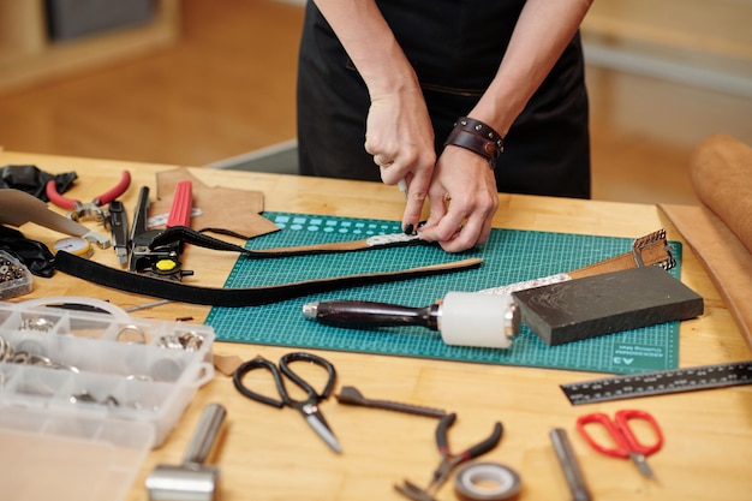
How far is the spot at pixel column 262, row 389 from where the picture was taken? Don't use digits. one hundred forty-six centimetres
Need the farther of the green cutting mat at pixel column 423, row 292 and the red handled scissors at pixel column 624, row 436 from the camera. the green cutting mat
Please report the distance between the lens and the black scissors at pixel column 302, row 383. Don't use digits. one hundred forty-five centimetres
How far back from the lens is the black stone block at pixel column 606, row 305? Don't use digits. one hundred fifty-three centimetres
